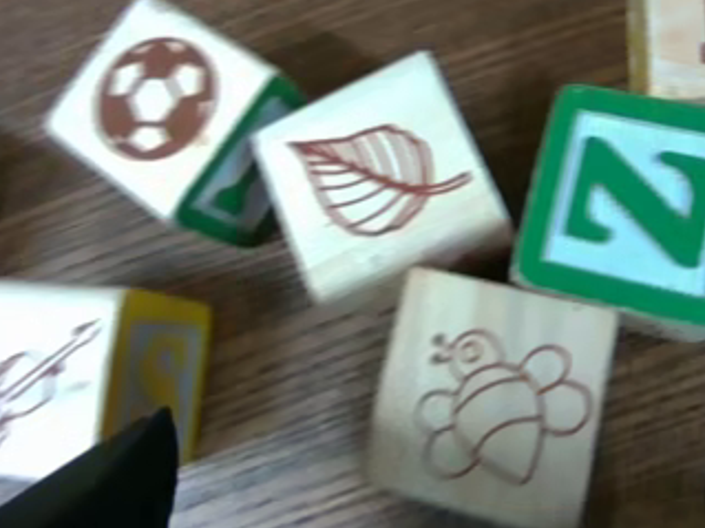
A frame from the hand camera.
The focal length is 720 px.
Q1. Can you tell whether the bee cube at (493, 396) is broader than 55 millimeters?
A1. no

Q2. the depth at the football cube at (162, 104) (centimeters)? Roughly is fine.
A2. 12 centimeters.

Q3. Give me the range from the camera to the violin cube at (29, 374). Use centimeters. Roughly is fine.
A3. Depth: 11 centimeters.

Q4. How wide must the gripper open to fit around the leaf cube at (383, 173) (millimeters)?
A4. About 32 millimeters.

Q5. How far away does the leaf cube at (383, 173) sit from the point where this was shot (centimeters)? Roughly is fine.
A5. Depth: 11 centimeters.

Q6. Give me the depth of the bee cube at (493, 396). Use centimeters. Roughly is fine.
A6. It's roughly 10 centimeters from the lens.

